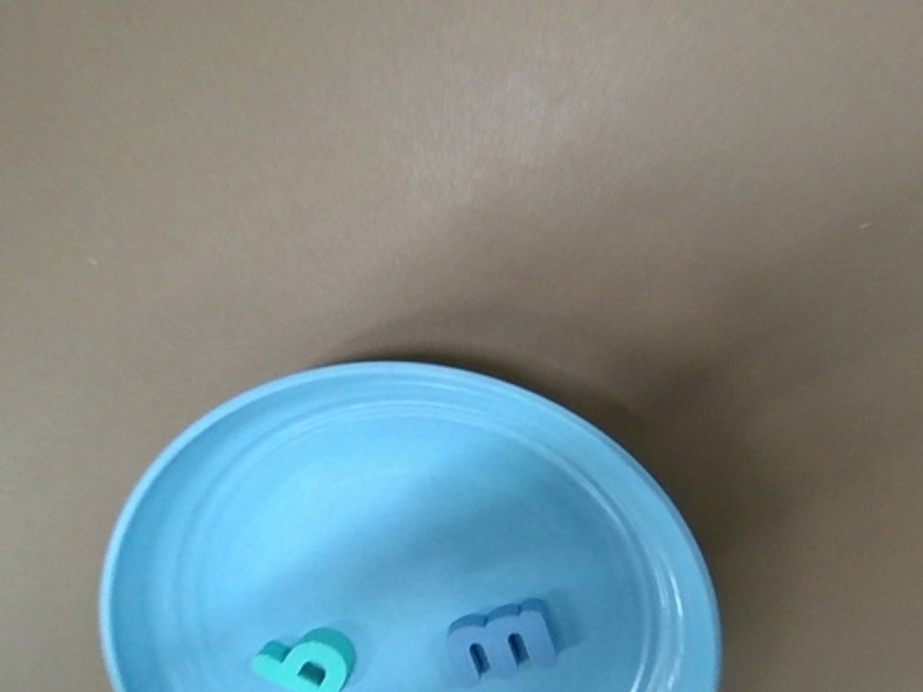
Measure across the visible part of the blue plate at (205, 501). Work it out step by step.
Physical size ≈ 19.4 cm
Edges: (100, 623), (719, 623)
Apparent size = 719 - 100 = 619 px
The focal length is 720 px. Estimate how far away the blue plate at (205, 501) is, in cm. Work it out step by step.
Distance = focal length × physical size / apparent size = 720 × 19.4 / 619 = 22.6 cm
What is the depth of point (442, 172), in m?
0.205
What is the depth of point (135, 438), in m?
0.234
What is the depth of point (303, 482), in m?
0.231
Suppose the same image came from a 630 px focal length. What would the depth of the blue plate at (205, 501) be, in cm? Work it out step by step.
Distance = focal length × physical size / apparent size = 630 × 19.4 / 619 = 19.7 cm
